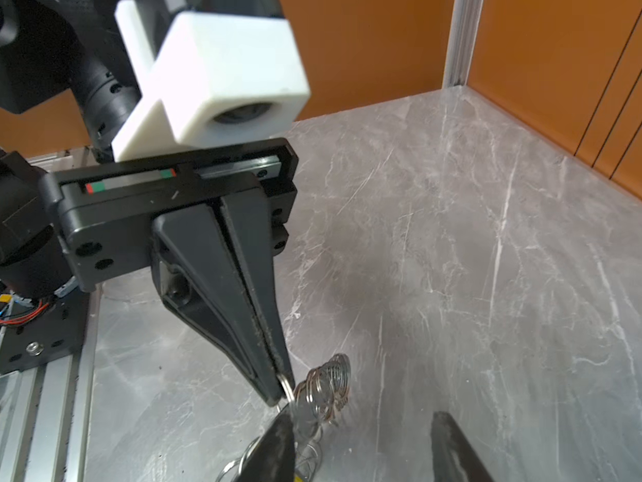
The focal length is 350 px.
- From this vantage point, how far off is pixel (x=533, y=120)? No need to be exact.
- about 63 centimeters
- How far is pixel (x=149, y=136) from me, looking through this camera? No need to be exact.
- about 13 centimeters
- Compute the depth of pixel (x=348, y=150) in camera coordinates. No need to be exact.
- about 60 centimeters
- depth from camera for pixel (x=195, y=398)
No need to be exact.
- about 34 centimeters
